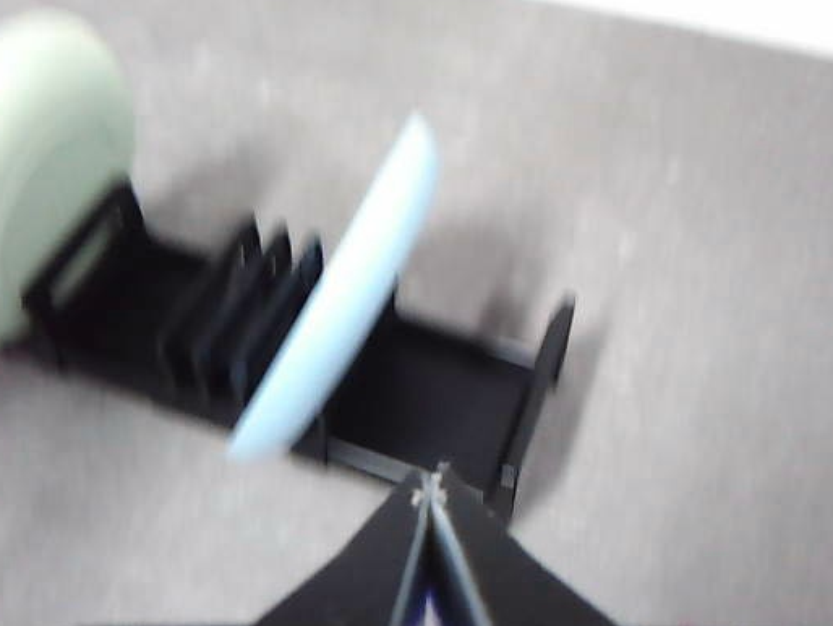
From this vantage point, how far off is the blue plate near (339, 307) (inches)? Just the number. 11.7
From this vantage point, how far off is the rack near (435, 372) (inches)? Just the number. 18.7
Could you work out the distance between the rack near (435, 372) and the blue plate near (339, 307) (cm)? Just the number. 18.5
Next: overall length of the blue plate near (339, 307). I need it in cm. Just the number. 17.3
